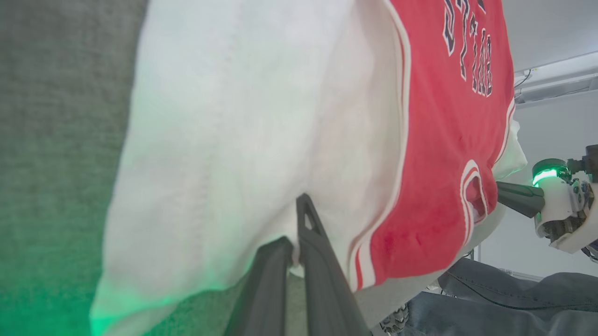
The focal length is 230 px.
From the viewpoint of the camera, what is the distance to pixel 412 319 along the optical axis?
61.9 cm

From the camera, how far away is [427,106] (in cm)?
14.6
